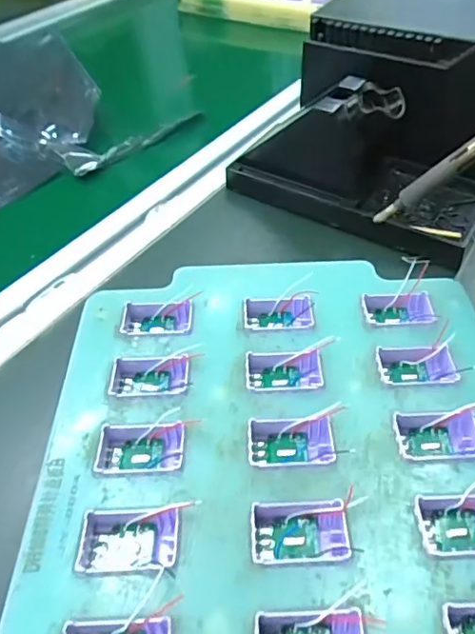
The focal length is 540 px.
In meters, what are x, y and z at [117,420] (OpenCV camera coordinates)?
(-0.046, 0.039, 0.212)

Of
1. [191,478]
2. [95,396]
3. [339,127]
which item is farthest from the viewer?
[339,127]

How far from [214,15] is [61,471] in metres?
0.582

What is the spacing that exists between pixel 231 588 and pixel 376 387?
9.2 cm

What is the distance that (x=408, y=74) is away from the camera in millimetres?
319

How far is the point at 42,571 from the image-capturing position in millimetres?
176

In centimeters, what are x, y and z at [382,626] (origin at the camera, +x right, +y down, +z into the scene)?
(4.2, 8.9, 16.2)

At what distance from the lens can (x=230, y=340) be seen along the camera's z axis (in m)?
0.237

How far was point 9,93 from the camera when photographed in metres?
0.448

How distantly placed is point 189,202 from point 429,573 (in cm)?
26.3

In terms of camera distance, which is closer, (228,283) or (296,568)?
(296,568)

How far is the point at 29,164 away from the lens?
0.419m

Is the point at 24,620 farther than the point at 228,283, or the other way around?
the point at 228,283

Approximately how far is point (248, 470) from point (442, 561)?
0.222 ft

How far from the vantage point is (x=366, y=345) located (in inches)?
9.12

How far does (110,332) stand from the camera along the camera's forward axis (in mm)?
242

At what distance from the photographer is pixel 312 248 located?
1.097 feet

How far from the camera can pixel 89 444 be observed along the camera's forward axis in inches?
8.09

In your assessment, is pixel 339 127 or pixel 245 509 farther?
pixel 339 127

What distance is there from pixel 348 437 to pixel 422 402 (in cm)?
3.4

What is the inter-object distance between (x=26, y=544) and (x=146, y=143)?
321 millimetres

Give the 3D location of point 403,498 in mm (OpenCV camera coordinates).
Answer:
(57, 61, 187)

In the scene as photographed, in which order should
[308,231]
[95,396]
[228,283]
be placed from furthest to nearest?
[308,231] > [228,283] > [95,396]
